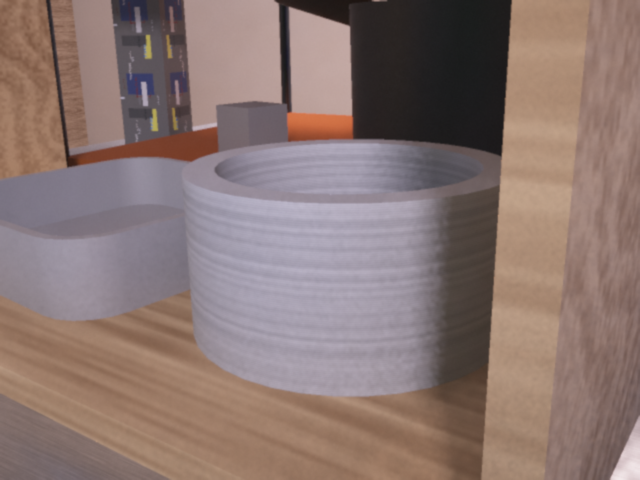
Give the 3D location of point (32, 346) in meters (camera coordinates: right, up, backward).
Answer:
(-0.082, -0.030, -0.193)

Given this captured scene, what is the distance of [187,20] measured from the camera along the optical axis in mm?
4076

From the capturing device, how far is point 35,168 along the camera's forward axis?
1.357 ft

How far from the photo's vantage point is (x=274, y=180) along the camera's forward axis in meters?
0.226

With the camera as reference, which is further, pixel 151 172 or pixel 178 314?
pixel 151 172

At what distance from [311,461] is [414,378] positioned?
0.038m

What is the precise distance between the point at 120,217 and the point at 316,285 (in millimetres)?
186

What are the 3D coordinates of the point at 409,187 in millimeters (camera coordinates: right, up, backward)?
(30, 18, -228)

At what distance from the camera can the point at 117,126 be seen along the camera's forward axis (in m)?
4.585

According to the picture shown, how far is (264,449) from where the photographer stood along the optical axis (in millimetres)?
143

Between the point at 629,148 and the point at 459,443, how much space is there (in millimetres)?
71

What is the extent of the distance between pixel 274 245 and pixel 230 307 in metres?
0.023

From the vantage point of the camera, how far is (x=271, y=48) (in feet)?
12.616

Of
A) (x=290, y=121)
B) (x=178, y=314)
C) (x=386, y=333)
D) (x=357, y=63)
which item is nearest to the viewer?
(x=386, y=333)

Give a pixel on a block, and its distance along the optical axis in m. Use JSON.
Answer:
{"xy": [251, 124], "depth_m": 0.438}

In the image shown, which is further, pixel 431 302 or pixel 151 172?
pixel 151 172

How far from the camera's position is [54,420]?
0.565ft

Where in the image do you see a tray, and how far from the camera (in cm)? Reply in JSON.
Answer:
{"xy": [96, 260], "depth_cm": 20.6}

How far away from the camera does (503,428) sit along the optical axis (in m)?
0.096
